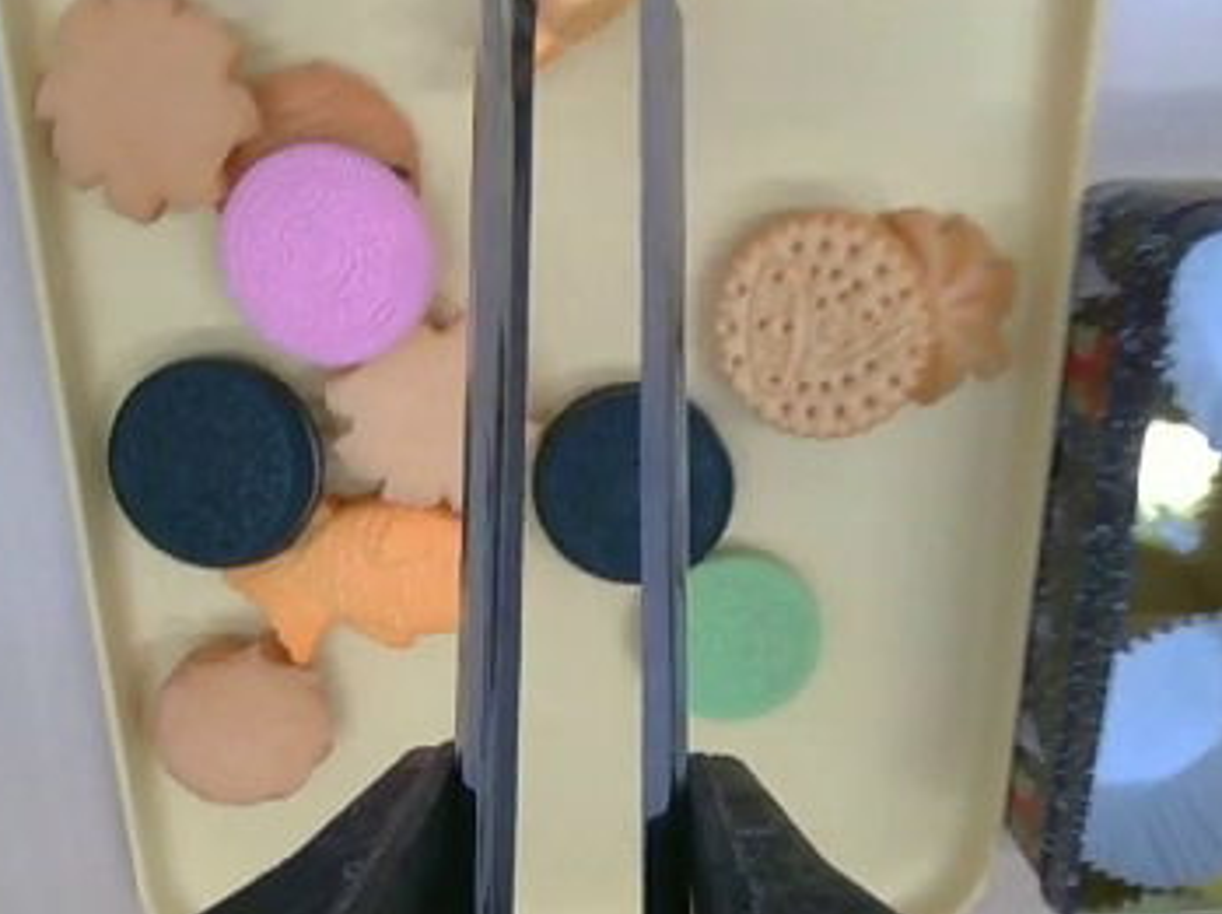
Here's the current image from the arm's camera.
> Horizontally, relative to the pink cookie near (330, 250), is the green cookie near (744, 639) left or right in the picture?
right
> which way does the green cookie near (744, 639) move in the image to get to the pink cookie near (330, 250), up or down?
up
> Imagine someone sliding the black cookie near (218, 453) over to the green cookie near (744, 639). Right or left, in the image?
right
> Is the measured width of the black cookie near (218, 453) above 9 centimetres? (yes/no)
no
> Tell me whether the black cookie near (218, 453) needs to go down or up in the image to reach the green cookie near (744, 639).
down
